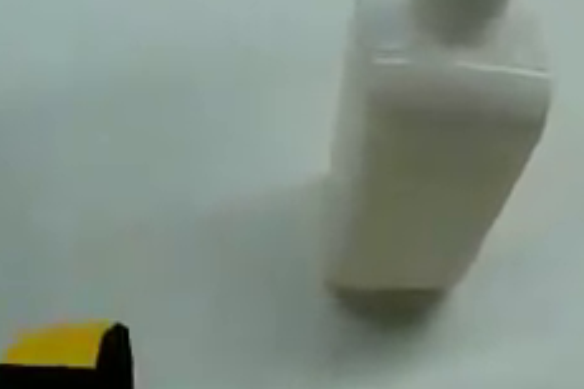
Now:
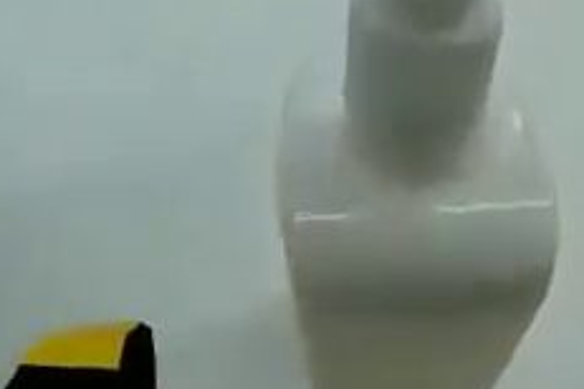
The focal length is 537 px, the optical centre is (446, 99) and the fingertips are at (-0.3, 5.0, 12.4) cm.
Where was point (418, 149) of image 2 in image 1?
[463, 21]
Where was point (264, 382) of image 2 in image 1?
[277, 246]
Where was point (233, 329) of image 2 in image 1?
[251, 205]
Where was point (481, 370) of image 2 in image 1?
[481, 211]
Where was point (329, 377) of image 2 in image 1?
[362, 205]
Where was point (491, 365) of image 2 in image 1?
[490, 206]
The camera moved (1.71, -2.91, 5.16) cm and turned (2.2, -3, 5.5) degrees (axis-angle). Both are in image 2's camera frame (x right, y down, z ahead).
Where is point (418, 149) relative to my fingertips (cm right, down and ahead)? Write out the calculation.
In image 1: (463, 21)
Lens distortion: small
Without the rotation = (463, 21) rotated by (-2.2, 3, -5.5) degrees = (484, 39)
Shift in y = 39 - 149 = -110 px
Pixels from centre = 39 - 99 = -60 px
Depth = (focal length * move down - pixels from centre * move ahead) / shift = (537 * (-2.91) - (-60) * 5.16) / (-110) = (-1562.67 - (-309.6)) / (-110) = -1253.07 / (-110) = 11.4 cm
Right of the camera = (x - centre x) * depth / focal length = (418 - 446) * 11.4 / 537 = -0.6 cm
Down from the camera = (y - centre y) * depth / focal length = (149 - 99) * 11.4 / 537 = 1.1 cm
From the fingertips = (right, down, depth) - fingertips = (-0.6, 1.1, 11.4) - (-0.3, 5.0, 12.4) = (-0.3, -3.9, -1.0) cm
Between the fingers? no
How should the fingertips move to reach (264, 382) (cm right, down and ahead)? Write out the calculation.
In image 1: (277, 246)
Lens distortion: too large to triangulate
Depth by eye ≈ 19.0 cm
Right of the camera ≈ -7.5 cm
Down from the camera ≈ 11.7 cm
From the fingertips = (right, down, depth) - fingertips = (-7.5, 11.7, 19.0) - (-0.3, 5.0, 12.4) = (-7.2, 6.7, 6.6) cm
Between the fingers? no
